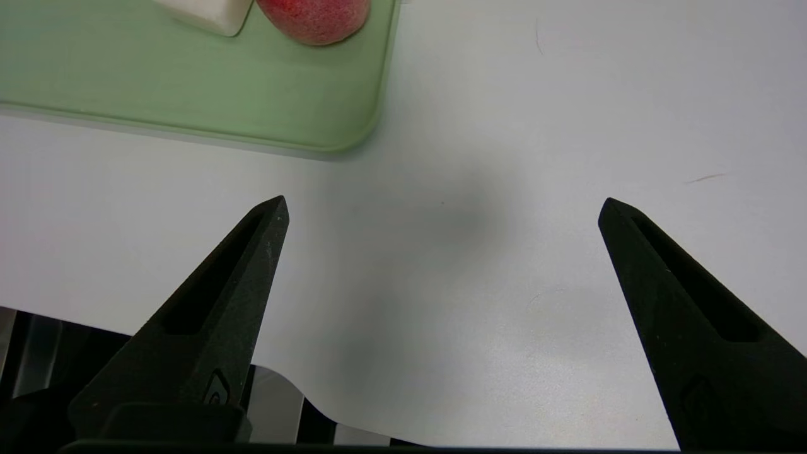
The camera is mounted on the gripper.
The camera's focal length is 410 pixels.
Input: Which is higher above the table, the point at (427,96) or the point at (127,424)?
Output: the point at (127,424)
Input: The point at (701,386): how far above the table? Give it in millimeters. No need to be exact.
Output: about 177 mm
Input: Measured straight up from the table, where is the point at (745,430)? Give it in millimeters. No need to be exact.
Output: about 187 mm
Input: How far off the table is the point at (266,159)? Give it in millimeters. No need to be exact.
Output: about 0 mm
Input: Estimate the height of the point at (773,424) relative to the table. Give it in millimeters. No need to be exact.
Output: about 189 mm
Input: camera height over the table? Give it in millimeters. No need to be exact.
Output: about 256 mm
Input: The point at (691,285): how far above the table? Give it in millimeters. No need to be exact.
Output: about 167 mm
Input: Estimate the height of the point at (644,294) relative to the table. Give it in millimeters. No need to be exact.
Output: about 159 mm
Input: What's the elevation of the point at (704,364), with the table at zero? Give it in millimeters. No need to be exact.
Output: about 178 mm
